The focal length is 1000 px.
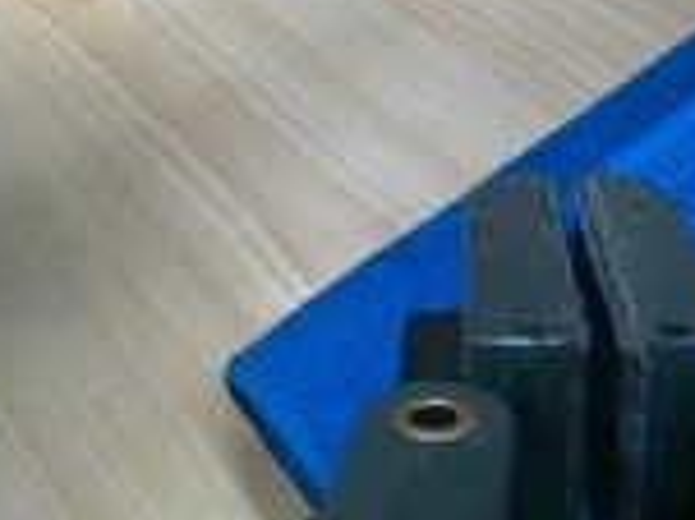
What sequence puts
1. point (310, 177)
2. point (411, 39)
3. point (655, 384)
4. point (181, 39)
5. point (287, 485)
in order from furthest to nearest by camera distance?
point (181, 39)
point (411, 39)
point (310, 177)
point (287, 485)
point (655, 384)

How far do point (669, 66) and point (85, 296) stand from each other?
0.141m

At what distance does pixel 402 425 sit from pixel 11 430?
159mm

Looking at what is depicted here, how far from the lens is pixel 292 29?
0.874 ft

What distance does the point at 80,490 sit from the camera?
200mm

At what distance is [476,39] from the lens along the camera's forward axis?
0.814ft

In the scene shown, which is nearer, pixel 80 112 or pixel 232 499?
pixel 232 499

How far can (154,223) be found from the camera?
237mm

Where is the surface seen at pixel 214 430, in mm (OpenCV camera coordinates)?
(-25, 32, 200)

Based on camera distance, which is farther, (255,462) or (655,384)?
(255,462)

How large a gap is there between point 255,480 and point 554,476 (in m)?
0.120

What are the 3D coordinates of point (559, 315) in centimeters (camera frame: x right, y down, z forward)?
(1.7, 0.4, 7.9)

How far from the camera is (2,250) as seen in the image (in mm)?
243

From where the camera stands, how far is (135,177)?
24.7cm

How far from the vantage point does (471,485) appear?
2.52 inches

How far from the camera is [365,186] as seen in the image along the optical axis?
0.228m

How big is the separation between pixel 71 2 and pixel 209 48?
5.3cm

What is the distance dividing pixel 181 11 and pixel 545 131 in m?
0.114

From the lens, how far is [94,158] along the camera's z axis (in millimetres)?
254

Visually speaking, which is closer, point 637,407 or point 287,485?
point 637,407

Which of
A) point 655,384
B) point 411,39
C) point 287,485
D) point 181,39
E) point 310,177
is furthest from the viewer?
point 181,39

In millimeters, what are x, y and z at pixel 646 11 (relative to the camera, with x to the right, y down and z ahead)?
(75, -62, 241)
